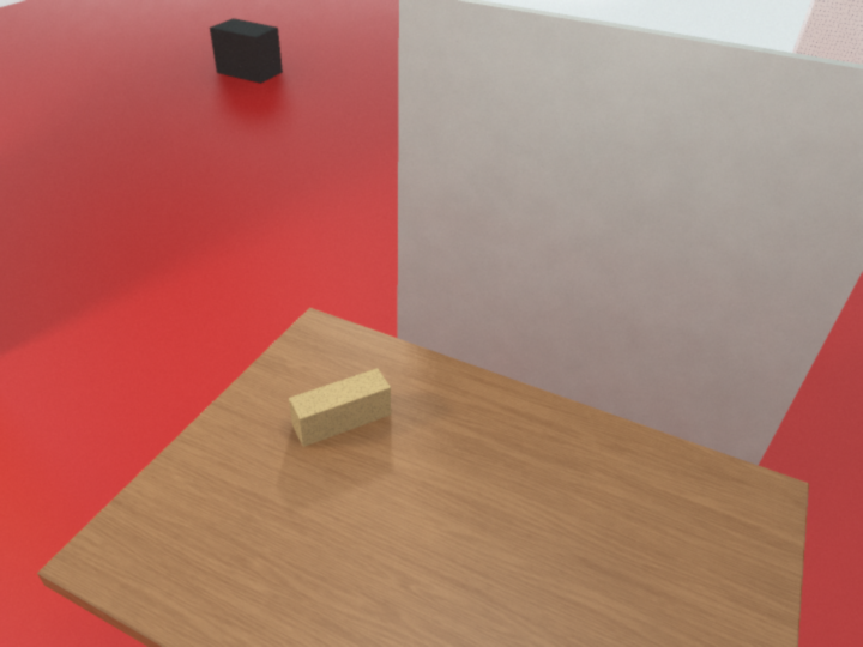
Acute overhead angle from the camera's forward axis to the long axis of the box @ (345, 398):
60°
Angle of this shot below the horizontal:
40°
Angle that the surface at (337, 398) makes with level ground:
1°
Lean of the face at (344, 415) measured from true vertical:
0°
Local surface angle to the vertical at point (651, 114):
0°
